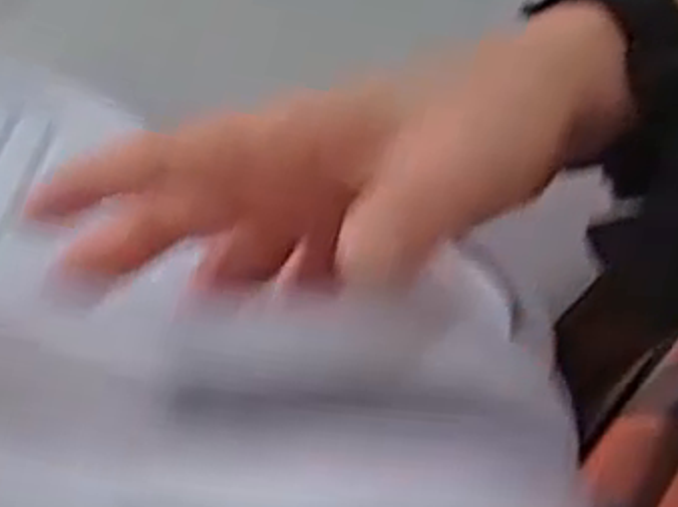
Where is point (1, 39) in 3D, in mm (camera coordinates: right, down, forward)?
(-148, -95, 607)

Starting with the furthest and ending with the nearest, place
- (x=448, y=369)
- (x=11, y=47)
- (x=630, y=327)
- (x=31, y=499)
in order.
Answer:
(x=11, y=47)
(x=630, y=327)
(x=448, y=369)
(x=31, y=499)

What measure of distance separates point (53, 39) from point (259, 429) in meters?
0.331

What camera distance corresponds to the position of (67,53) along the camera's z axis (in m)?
0.615

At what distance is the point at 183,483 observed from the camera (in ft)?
1.060

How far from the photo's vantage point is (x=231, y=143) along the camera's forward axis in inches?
13.87

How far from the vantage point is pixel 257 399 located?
0.337 meters

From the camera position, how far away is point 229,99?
2.066 feet

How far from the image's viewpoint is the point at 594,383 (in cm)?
53.9

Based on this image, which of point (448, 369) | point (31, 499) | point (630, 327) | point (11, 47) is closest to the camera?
point (31, 499)

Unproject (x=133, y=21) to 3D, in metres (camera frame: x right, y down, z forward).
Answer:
(-0.093, -0.105, 0.617)

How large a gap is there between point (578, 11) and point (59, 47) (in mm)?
304

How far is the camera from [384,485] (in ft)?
1.079

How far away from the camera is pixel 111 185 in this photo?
35.7cm

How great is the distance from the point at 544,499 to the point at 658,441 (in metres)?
0.109

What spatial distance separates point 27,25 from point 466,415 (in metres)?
0.347

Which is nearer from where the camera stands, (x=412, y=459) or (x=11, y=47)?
(x=412, y=459)

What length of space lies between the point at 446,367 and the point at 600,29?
0.335ft

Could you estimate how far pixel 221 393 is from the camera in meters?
0.336

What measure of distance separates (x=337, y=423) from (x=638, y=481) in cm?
14.0

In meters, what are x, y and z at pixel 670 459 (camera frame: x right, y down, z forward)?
(0.104, 0.065, 0.429)

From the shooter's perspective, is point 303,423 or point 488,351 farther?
point 488,351

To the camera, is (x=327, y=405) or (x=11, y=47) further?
(x=11, y=47)
